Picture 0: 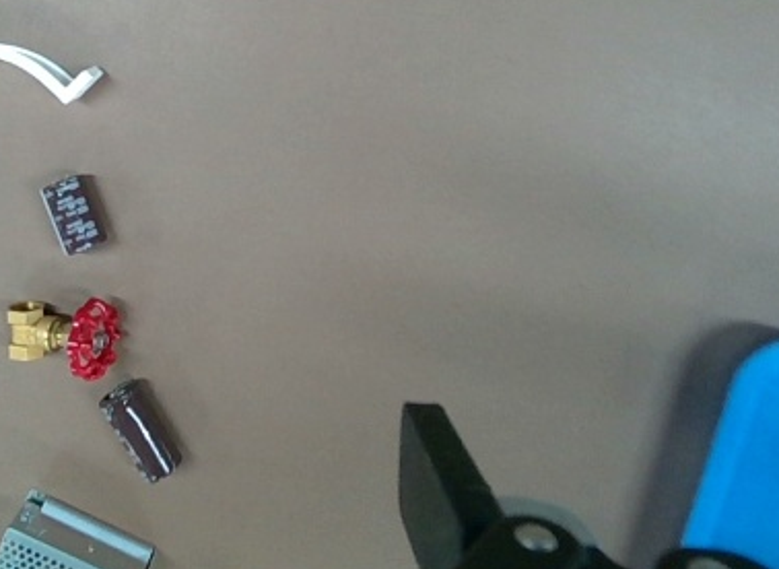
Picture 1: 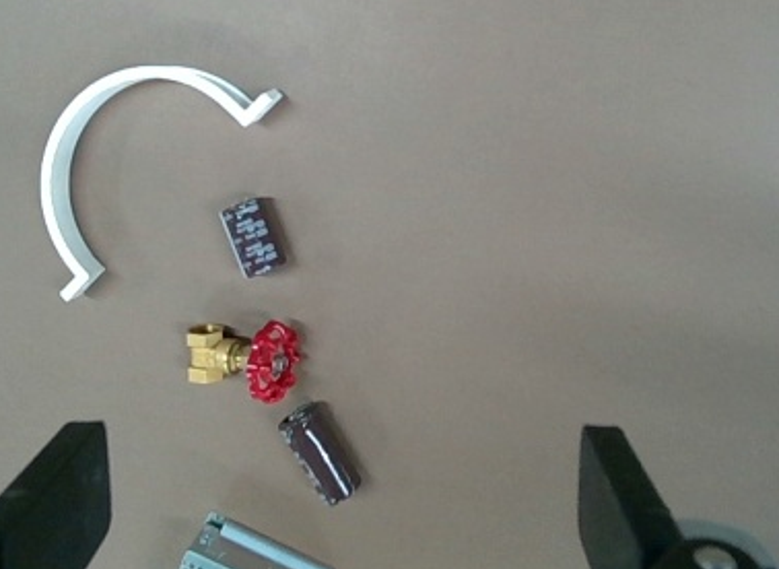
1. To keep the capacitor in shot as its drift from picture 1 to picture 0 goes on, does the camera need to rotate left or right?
Left
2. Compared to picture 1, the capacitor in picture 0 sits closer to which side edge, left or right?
Left
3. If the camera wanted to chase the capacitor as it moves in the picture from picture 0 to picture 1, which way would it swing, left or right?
Right
